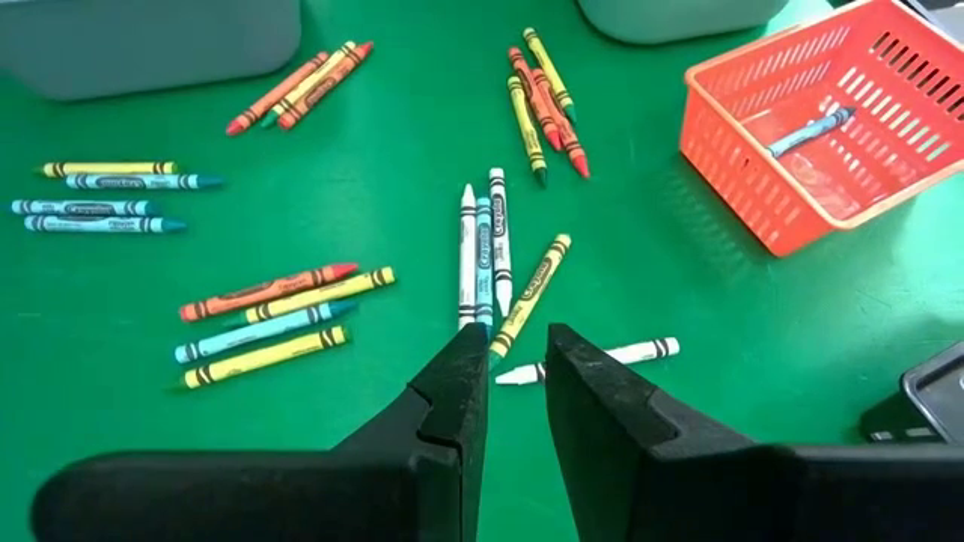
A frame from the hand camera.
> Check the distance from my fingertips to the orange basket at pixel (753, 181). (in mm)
Around 205 millimeters.
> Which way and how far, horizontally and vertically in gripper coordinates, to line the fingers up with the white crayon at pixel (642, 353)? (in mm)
Right: 70 millimeters and down: 69 millimeters.
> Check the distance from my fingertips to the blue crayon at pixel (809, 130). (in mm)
Around 295 millimeters.
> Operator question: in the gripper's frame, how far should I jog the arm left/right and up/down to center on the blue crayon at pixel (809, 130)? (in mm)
Right: 196 millimeters and up: 29 millimeters.
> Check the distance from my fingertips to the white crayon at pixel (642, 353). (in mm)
Around 153 millimeters.
